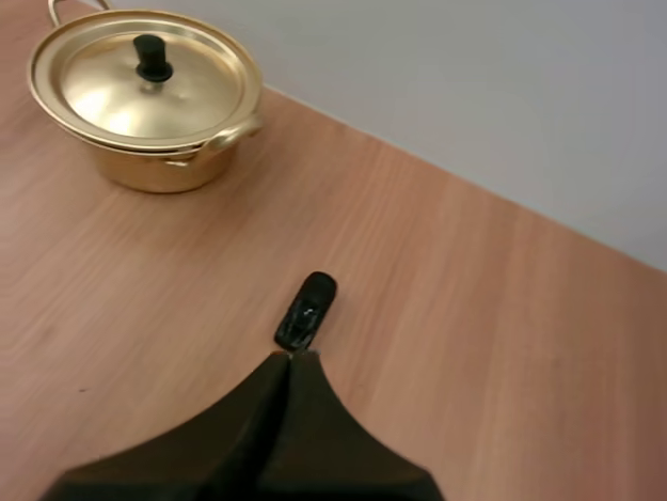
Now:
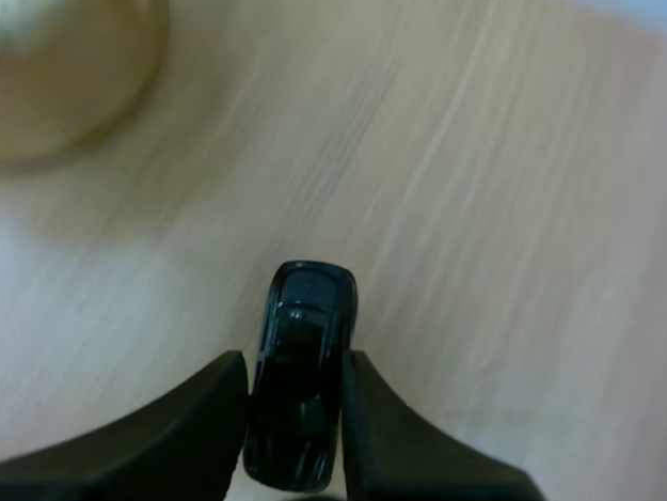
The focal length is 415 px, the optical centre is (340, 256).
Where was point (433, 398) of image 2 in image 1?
[361, 302]
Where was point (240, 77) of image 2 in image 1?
[271, 167]
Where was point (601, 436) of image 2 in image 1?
[433, 320]
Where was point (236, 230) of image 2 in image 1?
[271, 229]
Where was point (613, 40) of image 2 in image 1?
[434, 170]
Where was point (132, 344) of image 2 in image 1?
[222, 273]
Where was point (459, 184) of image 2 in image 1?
[370, 220]
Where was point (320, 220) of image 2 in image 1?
[309, 229]
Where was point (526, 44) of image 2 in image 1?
[398, 168]
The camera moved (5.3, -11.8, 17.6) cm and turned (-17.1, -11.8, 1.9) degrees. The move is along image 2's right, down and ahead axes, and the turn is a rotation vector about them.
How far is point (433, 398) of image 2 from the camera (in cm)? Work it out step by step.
In image 1: (361, 302)
Lens distortion: small
With the camera's turn undone = (361, 302) rotated by (17.1, 11.8, -1.9) degrees = (450, 174)
Shift in y = 174 - 398 = -224 px
Pixels from centre = 174 - 256 = -82 px
Depth = (focal length * move down - pixels from centre * move ahead) / shift = (415 * (-11.8) - (-82) * 17.6) / (-224) = (-4897 - (-1443.2)) / (-224) = -3453.8 / (-224) = 15.4 cm
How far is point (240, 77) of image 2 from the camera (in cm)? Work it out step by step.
In image 1: (271, 167)
Lens distortion: small
With the camera's turn undone = (271, 167) rotated by (17.1, 11.8, -1.9) degrees = (349, 27)
Shift in x = 349 - 240 = 109 px
Pixels from centre = 349 - 340 = 9 px
Depth = (focal length * move right - pixels from centre * move ahead) / shift = (415 * 5.3 - 9 * 17.6) / 109 = (2199.5 - 158.4) / 109 = 2041.1 / 109 = 18.7 cm
